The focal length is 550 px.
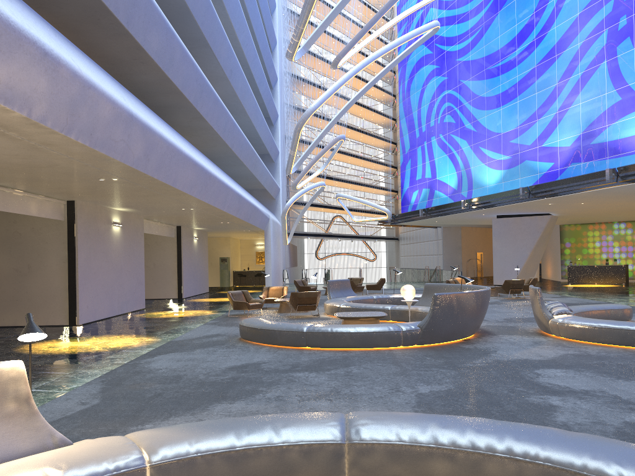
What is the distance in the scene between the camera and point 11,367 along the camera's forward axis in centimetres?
365

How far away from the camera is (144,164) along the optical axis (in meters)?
10.8

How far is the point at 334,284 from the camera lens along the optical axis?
18.2 metres

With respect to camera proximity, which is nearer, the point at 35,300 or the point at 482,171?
the point at 35,300

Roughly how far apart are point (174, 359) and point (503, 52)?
25.7m

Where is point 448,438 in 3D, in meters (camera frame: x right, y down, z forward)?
(0.89, 1.25, 3.77)

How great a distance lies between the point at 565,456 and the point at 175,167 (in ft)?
35.7

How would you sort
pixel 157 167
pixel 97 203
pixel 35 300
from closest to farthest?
pixel 157 167, pixel 35 300, pixel 97 203

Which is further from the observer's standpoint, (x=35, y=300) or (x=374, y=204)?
(x=374, y=204)

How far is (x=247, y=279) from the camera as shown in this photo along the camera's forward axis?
38.3 metres

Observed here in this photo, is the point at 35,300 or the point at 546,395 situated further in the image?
the point at 35,300

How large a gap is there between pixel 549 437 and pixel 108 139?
7.89 metres

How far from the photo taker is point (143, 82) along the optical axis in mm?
15354

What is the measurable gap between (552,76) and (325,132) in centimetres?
1080

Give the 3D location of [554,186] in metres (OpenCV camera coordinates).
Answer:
(9.76, -2.90, 22.62)

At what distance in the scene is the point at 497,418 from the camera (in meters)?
5.53

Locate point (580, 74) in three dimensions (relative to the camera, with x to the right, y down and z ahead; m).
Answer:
(11.12, -7.69, 23.21)

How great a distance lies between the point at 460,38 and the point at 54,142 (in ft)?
96.4

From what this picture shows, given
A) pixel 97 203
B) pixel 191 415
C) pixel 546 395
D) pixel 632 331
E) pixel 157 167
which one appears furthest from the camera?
pixel 97 203

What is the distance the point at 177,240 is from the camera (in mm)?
25853

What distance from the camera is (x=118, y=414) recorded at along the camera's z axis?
5.96 meters

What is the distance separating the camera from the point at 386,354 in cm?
942

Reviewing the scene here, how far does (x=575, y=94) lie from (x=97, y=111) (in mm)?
21490
